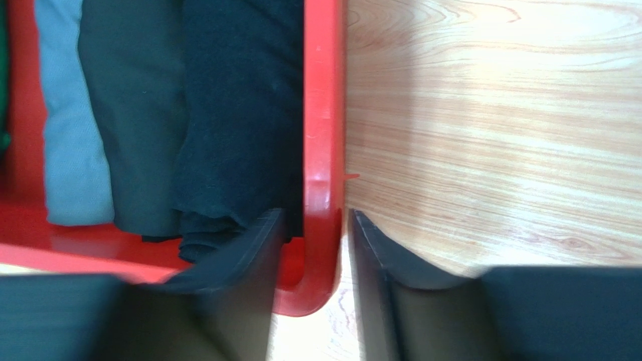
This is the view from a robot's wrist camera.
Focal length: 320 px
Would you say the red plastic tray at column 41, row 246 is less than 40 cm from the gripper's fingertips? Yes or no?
Yes

